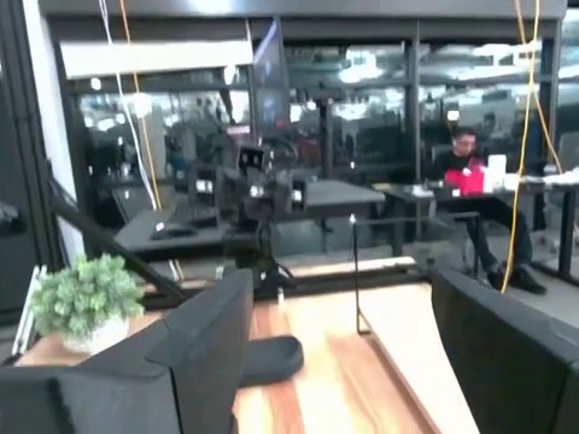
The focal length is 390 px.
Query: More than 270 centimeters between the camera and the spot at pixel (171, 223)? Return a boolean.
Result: False
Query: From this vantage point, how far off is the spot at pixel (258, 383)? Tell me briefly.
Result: Maybe 50 centimeters.
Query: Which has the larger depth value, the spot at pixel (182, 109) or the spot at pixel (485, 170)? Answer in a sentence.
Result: The spot at pixel (182, 109) lies farther out.
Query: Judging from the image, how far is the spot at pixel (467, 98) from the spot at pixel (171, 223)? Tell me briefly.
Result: Estimated: 346 centimeters.
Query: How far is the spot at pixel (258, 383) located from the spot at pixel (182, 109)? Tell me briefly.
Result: 330 centimeters
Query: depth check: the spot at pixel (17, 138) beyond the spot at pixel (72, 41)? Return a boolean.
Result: False
